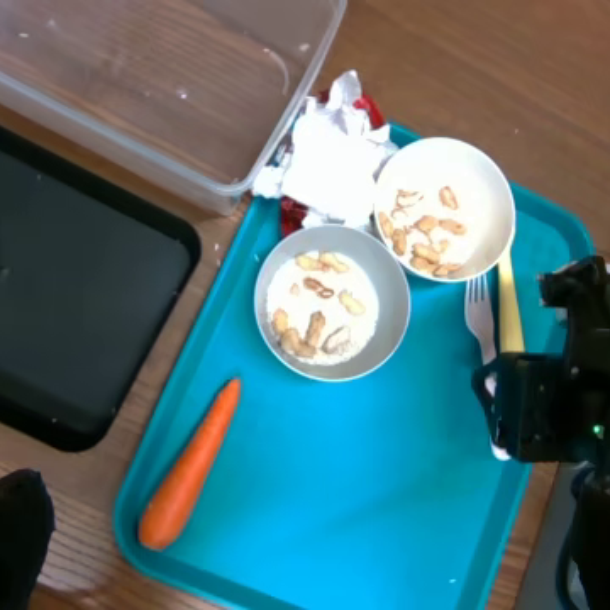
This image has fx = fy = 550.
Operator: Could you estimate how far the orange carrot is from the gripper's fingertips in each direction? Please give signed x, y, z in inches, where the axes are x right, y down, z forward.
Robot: -4.1, 4.4, 11.9
